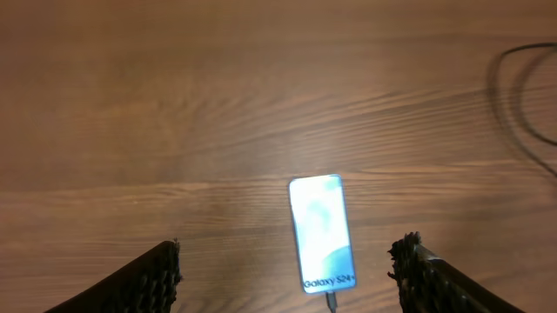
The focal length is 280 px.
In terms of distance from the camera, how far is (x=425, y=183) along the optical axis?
1.397 ft

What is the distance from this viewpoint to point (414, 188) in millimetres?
423

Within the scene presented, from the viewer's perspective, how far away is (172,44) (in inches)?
16.99

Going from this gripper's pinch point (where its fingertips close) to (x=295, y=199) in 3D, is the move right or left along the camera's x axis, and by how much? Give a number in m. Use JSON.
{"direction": "right", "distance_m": 0.024}

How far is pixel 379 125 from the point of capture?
0.434 metres

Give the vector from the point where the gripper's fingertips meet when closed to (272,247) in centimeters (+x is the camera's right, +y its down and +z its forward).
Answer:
(-0.8, 9.3, 30.1)

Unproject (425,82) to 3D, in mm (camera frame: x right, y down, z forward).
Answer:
(234, -120, 451)

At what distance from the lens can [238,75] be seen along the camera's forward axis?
432 millimetres

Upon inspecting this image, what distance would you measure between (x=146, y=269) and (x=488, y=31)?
608mm

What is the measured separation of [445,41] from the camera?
46.5cm

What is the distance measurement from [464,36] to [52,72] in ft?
2.136

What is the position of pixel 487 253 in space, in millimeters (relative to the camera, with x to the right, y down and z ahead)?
(310, 144, 416)

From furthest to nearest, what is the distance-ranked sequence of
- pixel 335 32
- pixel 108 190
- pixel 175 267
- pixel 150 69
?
pixel 335 32, pixel 150 69, pixel 108 190, pixel 175 267

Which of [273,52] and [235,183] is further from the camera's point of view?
[273,52]

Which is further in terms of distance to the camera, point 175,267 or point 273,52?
point 273,52

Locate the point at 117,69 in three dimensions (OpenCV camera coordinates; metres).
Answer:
(-0.243, -0.132, 0.420)

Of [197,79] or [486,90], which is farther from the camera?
[486,90]

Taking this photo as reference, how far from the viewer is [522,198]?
1.420ft

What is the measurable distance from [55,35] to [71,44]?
0.029 m

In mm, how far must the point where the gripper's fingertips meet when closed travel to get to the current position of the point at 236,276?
326

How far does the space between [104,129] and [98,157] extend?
4.2 centimetres

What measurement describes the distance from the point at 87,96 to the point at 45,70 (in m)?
0.074

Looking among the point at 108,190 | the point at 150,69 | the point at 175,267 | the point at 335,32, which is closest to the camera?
the point at 175,267

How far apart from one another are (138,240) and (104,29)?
32.1 centimetres

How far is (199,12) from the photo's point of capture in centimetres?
44.3

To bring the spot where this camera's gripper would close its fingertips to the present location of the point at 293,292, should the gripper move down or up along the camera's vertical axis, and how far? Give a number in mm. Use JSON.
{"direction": "down", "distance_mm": 154}

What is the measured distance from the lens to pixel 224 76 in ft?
1.410
